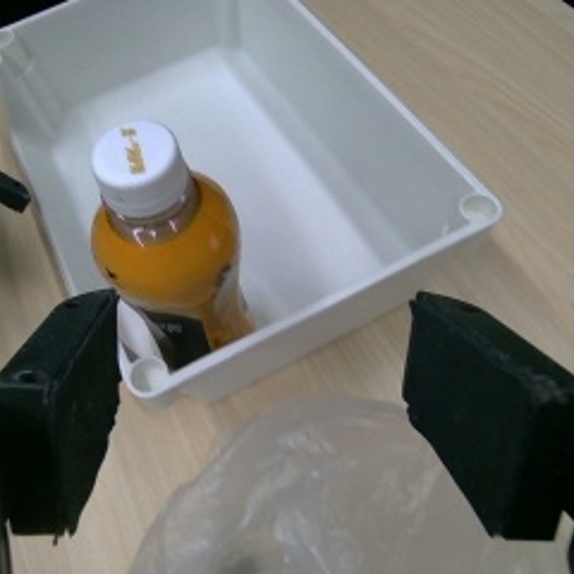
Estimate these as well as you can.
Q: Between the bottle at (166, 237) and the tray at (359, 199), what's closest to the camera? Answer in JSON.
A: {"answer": "bottle"}
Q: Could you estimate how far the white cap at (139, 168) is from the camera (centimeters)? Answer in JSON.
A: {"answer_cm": 16.5}
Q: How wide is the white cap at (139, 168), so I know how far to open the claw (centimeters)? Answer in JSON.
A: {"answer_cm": 2.8}
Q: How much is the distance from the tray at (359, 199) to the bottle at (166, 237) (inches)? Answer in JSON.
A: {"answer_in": 8.0}
